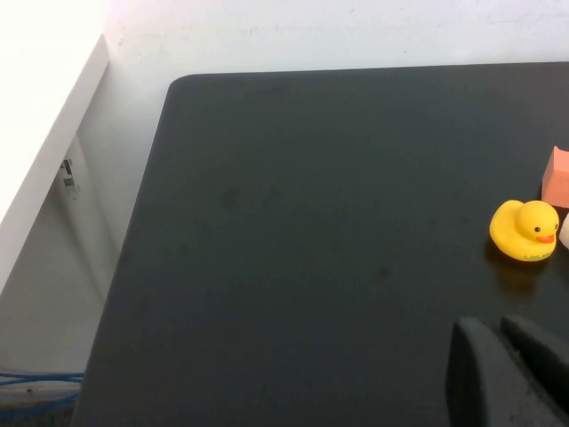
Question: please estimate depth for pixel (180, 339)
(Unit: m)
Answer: 0.379 metres

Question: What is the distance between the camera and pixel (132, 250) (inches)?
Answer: 17.6 inches

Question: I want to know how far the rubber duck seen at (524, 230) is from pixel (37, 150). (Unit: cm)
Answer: 42.1 centimetres

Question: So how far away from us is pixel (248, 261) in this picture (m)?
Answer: 0.436 metres

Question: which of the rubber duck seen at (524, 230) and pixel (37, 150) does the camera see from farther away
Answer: Pixel (37, 150)

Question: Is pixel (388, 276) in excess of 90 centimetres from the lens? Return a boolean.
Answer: False

